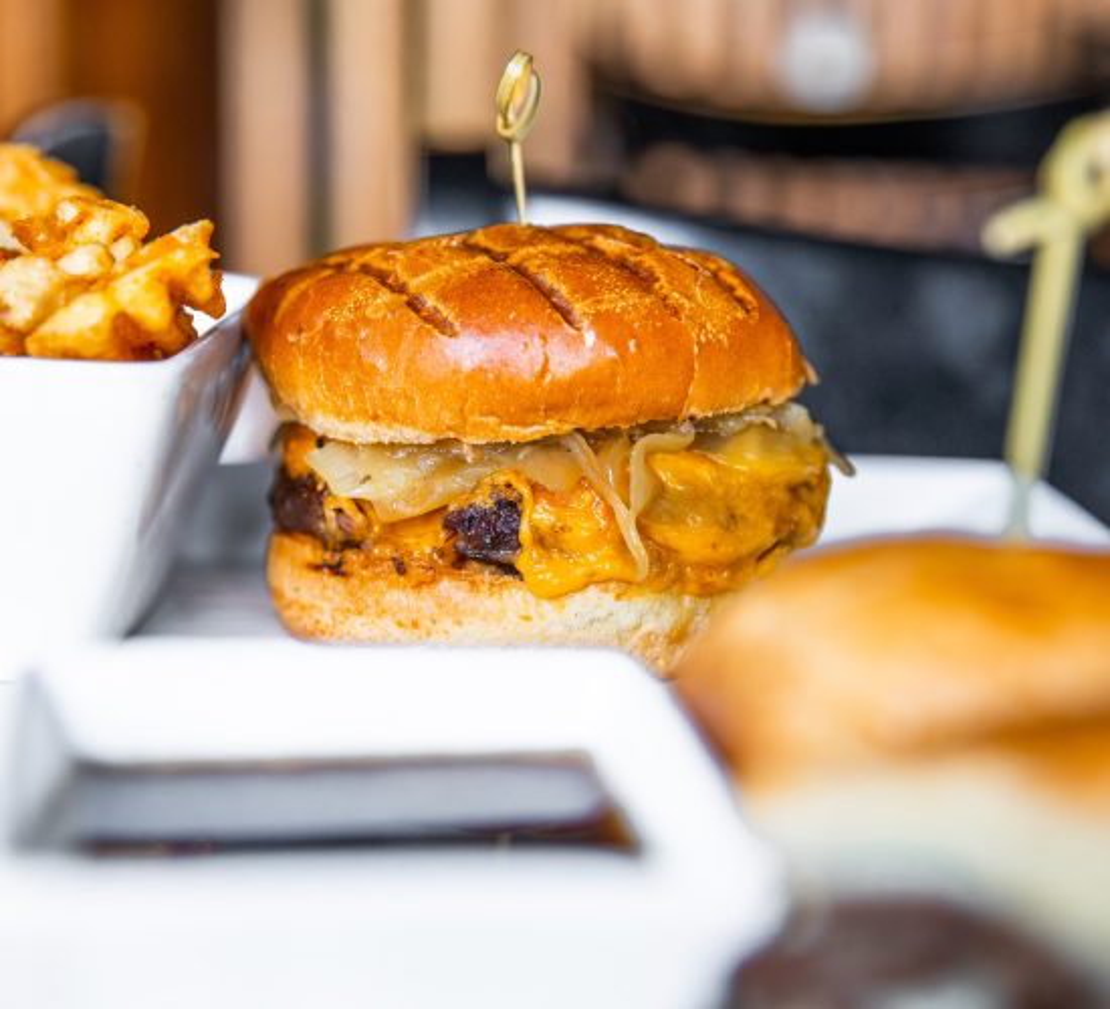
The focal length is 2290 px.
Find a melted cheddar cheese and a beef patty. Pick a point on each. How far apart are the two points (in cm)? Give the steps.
Melted cheddar cheese: pixel (582, 523), depth ≈ 42.2 cm
Beef patty: pixel (459, 523), depth ≈ 42.4 cm
Offset in the image plane ≈ 2.3 cm
Depth offset = 42.4 − 42.2 = 0.2 cm
Total distance = √(offset in the image plane² + depth offset²) = √(2.3² + 0.2²) = 2.3 cm
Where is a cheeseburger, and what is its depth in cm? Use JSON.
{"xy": [529, 438], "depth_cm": 42.0}
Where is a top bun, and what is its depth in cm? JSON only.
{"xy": [517, 338], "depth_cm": 41.3}
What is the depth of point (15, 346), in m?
0.384
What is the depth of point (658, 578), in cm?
42.7
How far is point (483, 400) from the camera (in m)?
0.414
